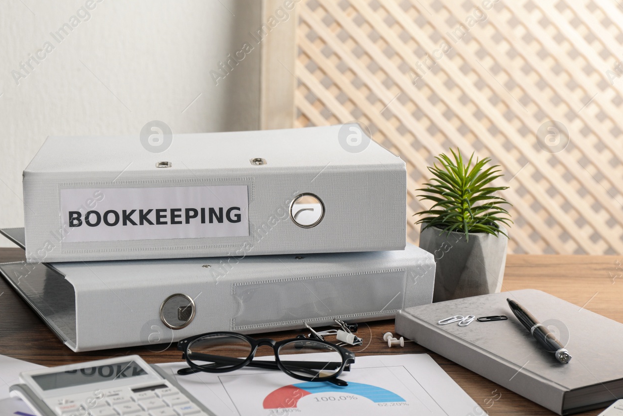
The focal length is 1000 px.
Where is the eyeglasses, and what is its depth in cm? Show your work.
Pixel: (246, 351)
Endpoints: (179, 350), (353, 362)
Apparent span = sqrt((353 - 179)^2 + (362 - 350)^2) = 174 px
Actual span: about 13.5 cm
Depth = focal length * actual span / apparent span = 1000 * 13.5 / 174 = 77.6 cm
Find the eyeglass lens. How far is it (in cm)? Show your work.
Pixel: (218, 351)
Endpoints: (187, 353), (252, 349)
Apparent span = sqrt((252 - 187)^2 + (353 - 349)^2) = 65 px
Actual span: about 5.1 cm
Depth = focal length * actual span / apparent span = 1000 * 5.1 / 65 = 78.5 cm
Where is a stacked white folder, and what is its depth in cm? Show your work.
Pixel: (213, 235)
Endpoints: (7, 235), (403, 226)
Apparent span = sqrt((403 - 7)^2 + (235 - 226)^2) = 396 px
Actual span: about 33.5 cm
Depth = focal length * actual span / apparent span = 1000 * 33.5 / 396 = 84.6 cm
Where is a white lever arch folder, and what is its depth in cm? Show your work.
Pixel: (215, 295)
Endpoints: (28, 301), (431, 282)
Apparent span = sqrt((431 - 28)^2 + (301 - 282)^2) = 403 px
Actual span: about 33.7 cm
Depth = focal length * actual span / apparent span = 1000 * 33.7 / 403 = 83.6 cm
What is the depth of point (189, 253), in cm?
84.7
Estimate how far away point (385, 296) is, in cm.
87.9
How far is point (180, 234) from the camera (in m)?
0.843
